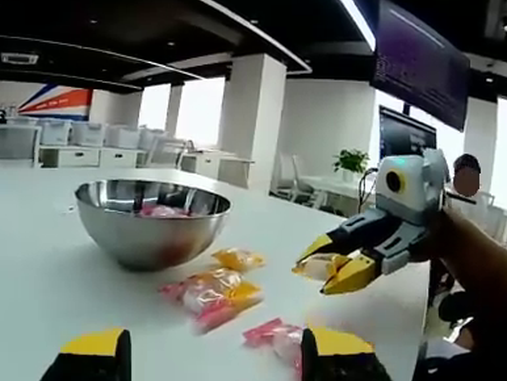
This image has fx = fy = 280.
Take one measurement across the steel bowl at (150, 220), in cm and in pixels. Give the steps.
Real size ≈ 15.9 cm
Edge pixels: (84, 229), (226, 216)
Apparent size = √((226 − 84)² + (229 − 216)²) = 143 px
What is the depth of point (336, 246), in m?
0.285
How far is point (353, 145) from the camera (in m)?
4.300
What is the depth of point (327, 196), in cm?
250.1
